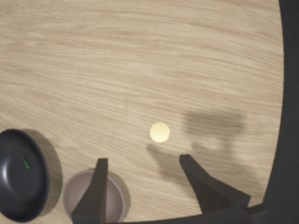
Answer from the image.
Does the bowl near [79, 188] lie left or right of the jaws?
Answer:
left
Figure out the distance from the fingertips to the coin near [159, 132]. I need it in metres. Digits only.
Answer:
0.111
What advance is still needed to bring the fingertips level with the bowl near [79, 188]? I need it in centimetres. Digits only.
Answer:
9.7
